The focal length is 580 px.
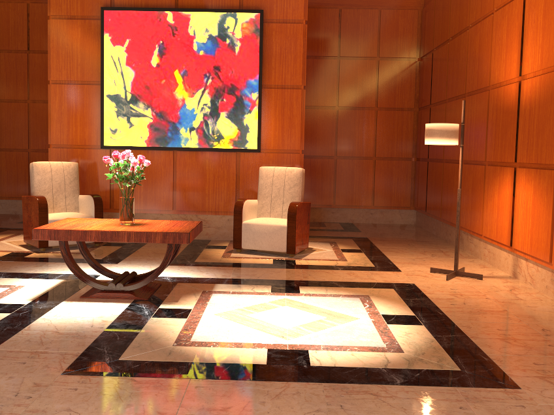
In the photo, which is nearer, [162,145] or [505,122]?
[505,122]

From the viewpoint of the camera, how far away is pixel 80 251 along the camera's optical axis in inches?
187

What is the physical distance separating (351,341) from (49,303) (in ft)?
7.26

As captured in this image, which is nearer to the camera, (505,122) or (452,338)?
(452,338)

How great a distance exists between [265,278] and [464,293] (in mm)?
1704

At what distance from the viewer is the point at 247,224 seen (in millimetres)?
6419

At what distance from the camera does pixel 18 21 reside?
923 centimetres

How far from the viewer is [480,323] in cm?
400

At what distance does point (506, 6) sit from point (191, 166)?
3964 millimetres

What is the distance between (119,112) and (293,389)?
205 inches

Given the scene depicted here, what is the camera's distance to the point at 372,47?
30.3 feet

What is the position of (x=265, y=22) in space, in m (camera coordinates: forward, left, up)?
(7.10, 0.14, 2.29)

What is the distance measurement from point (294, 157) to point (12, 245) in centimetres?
349

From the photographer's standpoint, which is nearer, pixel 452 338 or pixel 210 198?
pixel 452 338

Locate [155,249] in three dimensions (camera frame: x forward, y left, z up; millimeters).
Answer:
(6570, 1379, -478)

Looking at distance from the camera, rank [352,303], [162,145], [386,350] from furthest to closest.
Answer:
[162,145] → [352,303] → [386,350]

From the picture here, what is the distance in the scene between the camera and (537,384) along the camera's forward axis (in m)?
2.97

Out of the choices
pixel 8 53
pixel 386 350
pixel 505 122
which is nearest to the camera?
pixel 386 350

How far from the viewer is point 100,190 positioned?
7.29 metres

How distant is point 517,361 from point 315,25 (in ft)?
23.2

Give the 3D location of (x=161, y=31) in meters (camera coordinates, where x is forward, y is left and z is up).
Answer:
(7.03, 1.42, 2.16)

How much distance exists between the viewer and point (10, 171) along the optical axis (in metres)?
9.46

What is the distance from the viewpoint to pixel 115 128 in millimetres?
7151
